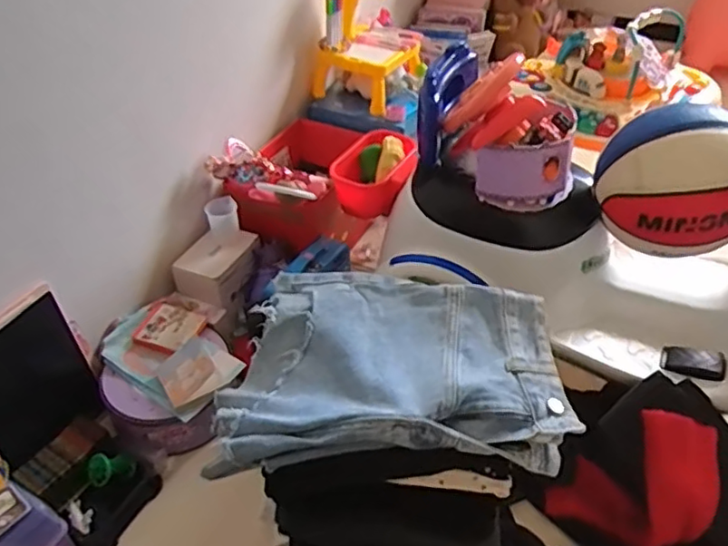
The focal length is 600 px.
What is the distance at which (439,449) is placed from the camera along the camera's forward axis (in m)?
0.605

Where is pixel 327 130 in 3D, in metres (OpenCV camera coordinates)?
(-0.080, -0.314, 1.319)

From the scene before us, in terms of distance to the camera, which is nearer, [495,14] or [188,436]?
[188,436]

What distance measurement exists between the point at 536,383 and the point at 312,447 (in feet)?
0.798

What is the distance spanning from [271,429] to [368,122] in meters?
0.877

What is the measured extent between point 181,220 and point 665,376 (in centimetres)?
81.3

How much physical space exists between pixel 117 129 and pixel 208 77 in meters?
0.197

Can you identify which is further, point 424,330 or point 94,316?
point 94,316

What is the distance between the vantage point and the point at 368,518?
65.6 cm

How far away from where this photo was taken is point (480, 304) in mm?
701

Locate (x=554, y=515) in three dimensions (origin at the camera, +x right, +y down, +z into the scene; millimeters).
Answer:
(264, 337, 844)

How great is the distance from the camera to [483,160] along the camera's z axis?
2.694ft

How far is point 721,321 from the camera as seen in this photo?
0.894m

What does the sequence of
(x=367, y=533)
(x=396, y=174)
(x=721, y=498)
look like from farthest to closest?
1. (x=396, y=174)
2. (x=721, y=498)
3. (x=367, y=533)

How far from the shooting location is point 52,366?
3.470 feet

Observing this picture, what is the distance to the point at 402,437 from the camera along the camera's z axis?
0.586 metres

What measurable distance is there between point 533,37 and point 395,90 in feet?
2.082

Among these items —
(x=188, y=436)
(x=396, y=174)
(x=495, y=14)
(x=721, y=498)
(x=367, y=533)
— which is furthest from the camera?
(x=495, y=14)

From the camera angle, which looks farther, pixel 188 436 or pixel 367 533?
pixel 188 436

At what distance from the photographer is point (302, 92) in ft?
4.236

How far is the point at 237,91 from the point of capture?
1054 millimetres

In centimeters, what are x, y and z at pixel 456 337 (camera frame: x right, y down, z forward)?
(10.3, 7.2, 67.4)

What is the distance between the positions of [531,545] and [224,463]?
47.9 cm
